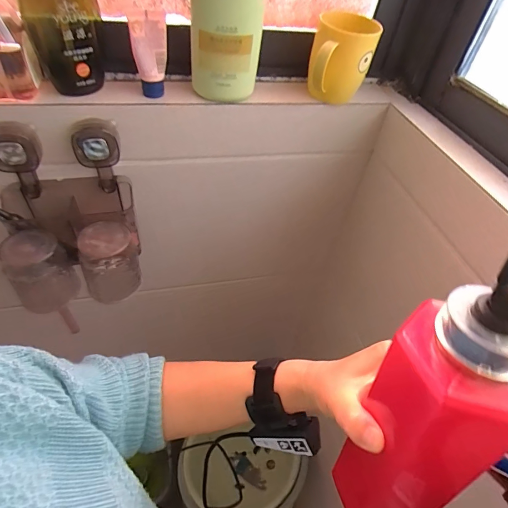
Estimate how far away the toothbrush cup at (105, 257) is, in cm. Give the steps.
Edge pixels: (108, 221), (108, 304)
Physical size: about 11.3 cm
Size in pixels = 304 - 221 = 83 px
Focal length: about 350 px
Distance = focal length * physical size / size in pixels = 350 * 11.3 / 83 = 47.7 cm
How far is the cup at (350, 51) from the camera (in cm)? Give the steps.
Edge pixels: (354, 13), (330, 104)
Physical size: about 13.0 cm
Size in pixels = sqrt((354 - 330)^2 + (104 - 13)^2) = 94 px
Distance = focal length * physical size / size in pixels = 350 * 13.0 / 94 = 48.4 cm
